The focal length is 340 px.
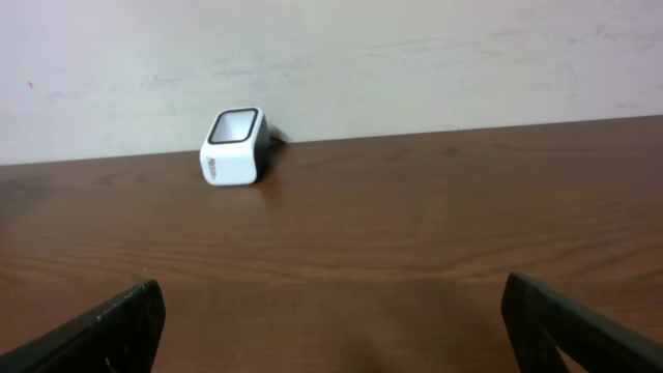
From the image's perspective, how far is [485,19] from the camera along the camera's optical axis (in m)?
0.497

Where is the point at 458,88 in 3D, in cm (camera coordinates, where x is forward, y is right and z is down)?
(55.3, 21.5, -15.9)

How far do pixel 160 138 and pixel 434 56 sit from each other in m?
0.543

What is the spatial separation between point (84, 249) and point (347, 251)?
0.349m

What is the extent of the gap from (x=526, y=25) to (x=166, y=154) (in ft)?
2.224

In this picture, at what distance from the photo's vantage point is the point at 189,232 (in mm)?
436

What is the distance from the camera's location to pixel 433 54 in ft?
1.744

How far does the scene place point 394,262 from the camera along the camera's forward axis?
33.8 cm

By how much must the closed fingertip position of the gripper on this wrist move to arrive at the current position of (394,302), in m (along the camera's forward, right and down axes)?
(0.202, 0.058, 0.069)

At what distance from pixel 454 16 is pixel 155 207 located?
53.4 cm

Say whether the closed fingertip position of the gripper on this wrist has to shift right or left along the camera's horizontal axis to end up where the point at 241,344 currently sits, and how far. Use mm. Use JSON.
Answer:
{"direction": "left", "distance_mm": 73}

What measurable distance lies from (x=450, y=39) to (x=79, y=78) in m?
0.676

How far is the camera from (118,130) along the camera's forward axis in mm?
683

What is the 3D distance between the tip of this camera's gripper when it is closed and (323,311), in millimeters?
219

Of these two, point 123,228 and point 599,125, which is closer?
point 123,228

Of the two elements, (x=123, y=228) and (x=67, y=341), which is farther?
(x=123, y=228)

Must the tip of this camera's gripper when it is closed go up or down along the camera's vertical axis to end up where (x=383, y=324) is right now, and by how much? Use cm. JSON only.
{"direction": "down", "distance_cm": 8.1}

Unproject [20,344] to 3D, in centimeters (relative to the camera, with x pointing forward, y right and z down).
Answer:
(31.6, -29.1, 15.1)

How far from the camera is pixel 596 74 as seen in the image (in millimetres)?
514

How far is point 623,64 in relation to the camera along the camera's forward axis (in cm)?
50.3

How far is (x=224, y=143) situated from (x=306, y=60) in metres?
0.197

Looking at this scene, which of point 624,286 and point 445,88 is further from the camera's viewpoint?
point 445,88

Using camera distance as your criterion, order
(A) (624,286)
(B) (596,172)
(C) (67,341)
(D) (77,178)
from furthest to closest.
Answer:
(D) (77,178), (B) (596,172), (A) (624,286), (C) (67,341)

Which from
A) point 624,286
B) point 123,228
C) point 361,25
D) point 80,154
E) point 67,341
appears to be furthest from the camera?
point 80,154

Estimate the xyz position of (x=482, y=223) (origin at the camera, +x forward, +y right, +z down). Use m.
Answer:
(0.370, 0.170, 0.042)

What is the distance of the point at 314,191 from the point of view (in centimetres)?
48.2

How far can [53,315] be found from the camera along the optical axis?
34.2 centimetres
